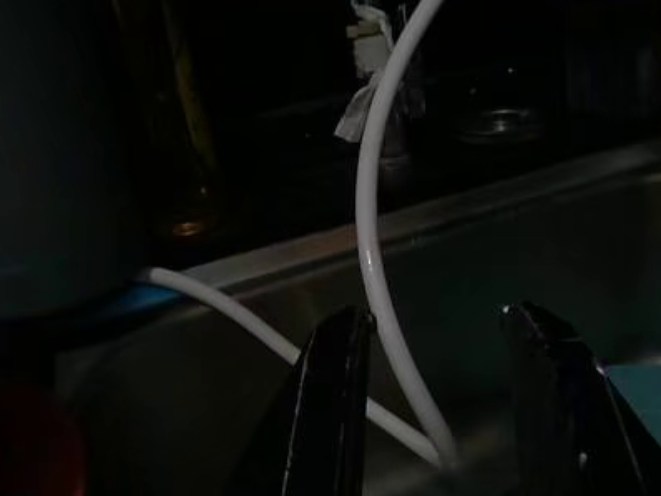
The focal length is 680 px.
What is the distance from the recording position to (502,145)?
0.53 m

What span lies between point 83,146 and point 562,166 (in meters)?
0.33

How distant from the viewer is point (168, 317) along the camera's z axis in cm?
42.7

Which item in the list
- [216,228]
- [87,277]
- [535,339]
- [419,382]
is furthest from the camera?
[216,228]

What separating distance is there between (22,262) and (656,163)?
44.7cm

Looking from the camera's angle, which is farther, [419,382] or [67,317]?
[67,317]

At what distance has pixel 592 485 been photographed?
0.227 ft

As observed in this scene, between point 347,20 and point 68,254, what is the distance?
0.934 feet

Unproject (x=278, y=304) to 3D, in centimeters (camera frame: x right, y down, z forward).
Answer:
(-3.3, 3.6, 44.6)

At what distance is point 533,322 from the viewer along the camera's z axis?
9.5cm

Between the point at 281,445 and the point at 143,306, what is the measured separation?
370 millimetres

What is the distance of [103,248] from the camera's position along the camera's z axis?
39.1cm

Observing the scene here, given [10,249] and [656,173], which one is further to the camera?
[656,173]

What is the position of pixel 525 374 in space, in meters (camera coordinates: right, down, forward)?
(0.027, 0.018, 0.095)

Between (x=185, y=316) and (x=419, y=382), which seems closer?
(x=419, y=382)

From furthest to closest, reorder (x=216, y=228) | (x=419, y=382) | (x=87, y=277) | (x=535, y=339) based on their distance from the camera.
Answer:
(x=216, y=228), (x=87, y=277), (x=419, y=382), (x=535, y=339)

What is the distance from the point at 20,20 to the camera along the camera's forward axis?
0.34 m

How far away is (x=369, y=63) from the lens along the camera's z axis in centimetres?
48.2

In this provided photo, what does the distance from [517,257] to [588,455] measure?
0.43 meters

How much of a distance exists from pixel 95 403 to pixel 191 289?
87mm

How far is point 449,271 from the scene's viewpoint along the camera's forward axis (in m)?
0.48

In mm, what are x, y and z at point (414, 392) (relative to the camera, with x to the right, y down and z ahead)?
(39, 67, 321)

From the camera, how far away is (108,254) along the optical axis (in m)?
0.39
